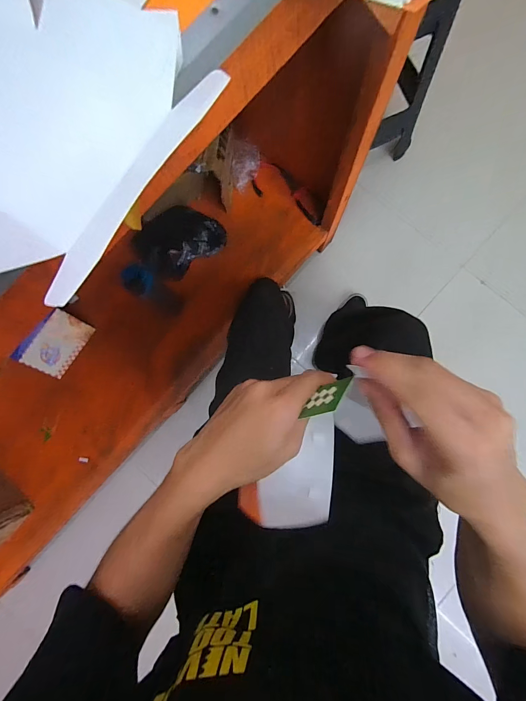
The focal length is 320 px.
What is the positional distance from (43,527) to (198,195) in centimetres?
103.5

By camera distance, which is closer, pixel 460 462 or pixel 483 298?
pixel 460 462

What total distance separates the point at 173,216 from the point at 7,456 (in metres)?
0.842

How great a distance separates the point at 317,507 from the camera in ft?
1.205

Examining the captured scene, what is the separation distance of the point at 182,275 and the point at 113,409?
1.430ft

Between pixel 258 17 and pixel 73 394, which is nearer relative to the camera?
pixel 258 17

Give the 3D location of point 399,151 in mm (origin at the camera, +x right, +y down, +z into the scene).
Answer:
(454, -664, 1051)

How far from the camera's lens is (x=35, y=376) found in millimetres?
926

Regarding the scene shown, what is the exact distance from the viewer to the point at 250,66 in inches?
9.32

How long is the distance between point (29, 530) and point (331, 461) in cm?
96.6

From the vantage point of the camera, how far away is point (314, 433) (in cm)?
38.5

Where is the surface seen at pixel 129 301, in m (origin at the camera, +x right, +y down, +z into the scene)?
(-0.391, -0.144, 0.921)

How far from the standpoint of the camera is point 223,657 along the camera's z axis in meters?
0.227

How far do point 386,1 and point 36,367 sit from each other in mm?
1032

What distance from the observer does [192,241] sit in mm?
897

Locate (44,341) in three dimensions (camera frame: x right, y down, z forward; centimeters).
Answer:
(-61.1, -2.7, 88.3)

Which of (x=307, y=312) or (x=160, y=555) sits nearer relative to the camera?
(x=160, y=555)

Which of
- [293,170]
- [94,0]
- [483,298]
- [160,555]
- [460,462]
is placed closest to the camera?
[460,462]

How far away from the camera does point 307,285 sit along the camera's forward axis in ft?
3.984

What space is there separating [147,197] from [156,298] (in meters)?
0.684

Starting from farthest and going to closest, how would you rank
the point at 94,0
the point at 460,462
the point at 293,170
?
1. the point at 293,170
2. the point at 94,0
3. the point at 460,462

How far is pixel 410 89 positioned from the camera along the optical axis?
2.825 ft

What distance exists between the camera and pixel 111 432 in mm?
905
